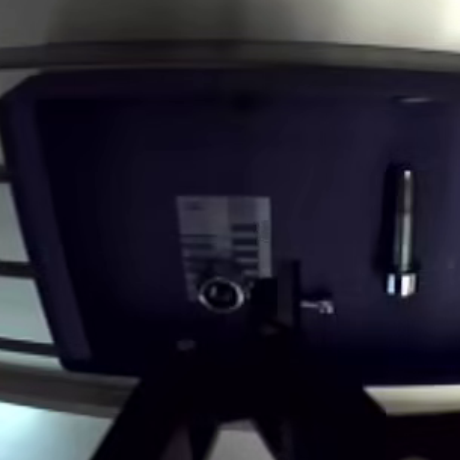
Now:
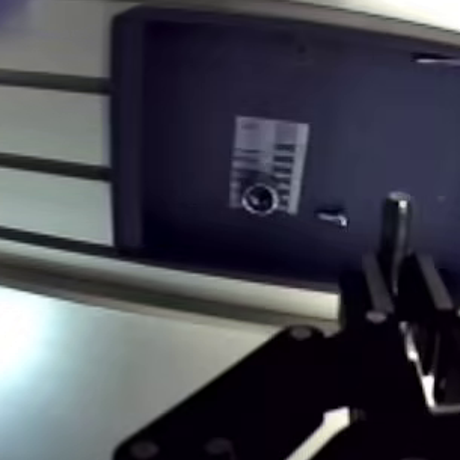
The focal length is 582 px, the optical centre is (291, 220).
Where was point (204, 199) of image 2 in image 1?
[157, 296]
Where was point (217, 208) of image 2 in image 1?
[174, 303]
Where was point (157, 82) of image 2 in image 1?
[73, 165]
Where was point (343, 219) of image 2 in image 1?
[328, 305]
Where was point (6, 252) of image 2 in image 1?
out of view
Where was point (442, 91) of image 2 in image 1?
[440, 135]
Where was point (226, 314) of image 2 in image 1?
hidden
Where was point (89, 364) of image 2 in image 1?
out of view
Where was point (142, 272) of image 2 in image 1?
hidden
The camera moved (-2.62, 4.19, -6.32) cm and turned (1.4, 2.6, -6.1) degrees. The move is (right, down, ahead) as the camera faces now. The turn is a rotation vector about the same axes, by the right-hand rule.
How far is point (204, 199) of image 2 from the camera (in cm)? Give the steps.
Match in image 1: (157, 296)
Lens distortion: small
Without the rotation = (157, 296) rotated by (-1.4, -2.6, 6.1) degrees = (120, 295)
Parallax in y = 295 - 199 = 96 px
Pixels from centre = 295 - 220 = 75 px
Depth = (focal length × move down - pixels from centre × move ahead) / parallax = (582 × 4.19 - 75 × (-6.32)) / 96 = (2438.58 - (-474)) / 96 = 2912.58 / 96 = 30.3 cm
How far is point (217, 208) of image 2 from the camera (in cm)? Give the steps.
Match in image 1: (174, 303)
Lens distortion: small
Without the rotation = (174, 303) rotated by (-1.4, -2.6, 6.1) degrees = (137, 304)
Parallax in y = 304 - 208 = 96 px
Pixels from centre = 304 - 220 = 84 px
Depth = (focal length × move down - pixels from centre × move ahead) / parallax = (582 × 4.19 - 84 × (-6.32)) / 96 = (2438.58 - (-530.88)) / 96 = 2969.46 / 96 = 30.9 cm
